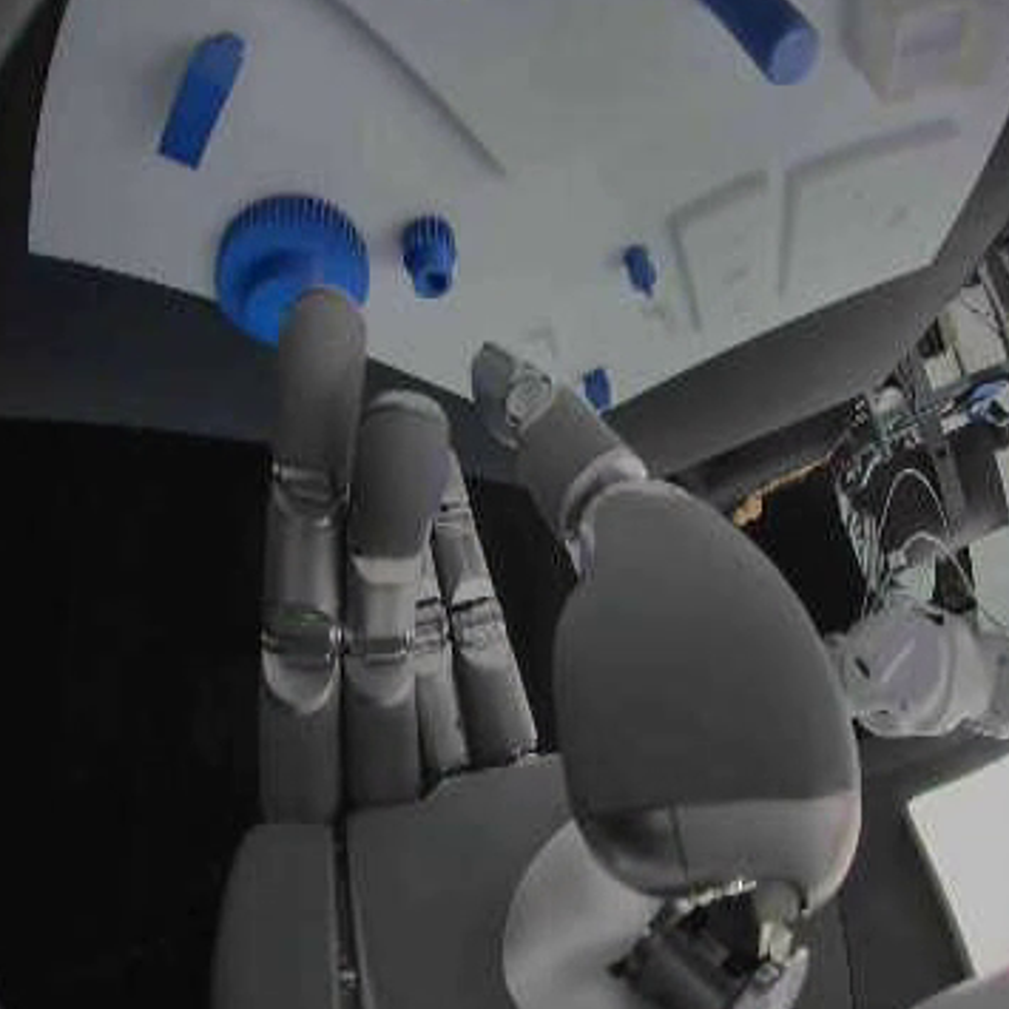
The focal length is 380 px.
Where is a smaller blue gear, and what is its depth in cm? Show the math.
Location: (430, 251)
Edges: (429, 217), (429, 297)
Apparent span = 297 - 217 = 80 px
Actual span ~ 2.6 cm
Depth = focal length * actual span / apparent span = 380 * 2.6 / 80 = 12.3 cm
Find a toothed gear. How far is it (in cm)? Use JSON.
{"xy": [291, 257], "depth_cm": 10.3}
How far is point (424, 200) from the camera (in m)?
0.118
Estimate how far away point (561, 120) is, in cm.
10.1
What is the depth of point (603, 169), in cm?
12.3
